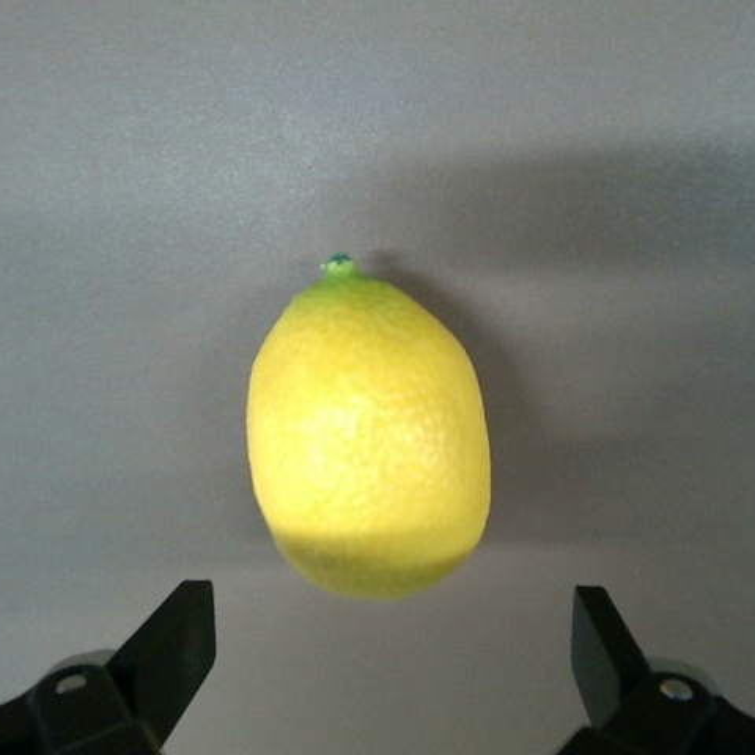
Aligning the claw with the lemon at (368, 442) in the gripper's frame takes 0.3 cm to the left and 5.3 cm up.
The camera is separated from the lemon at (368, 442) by 12.9 cm.
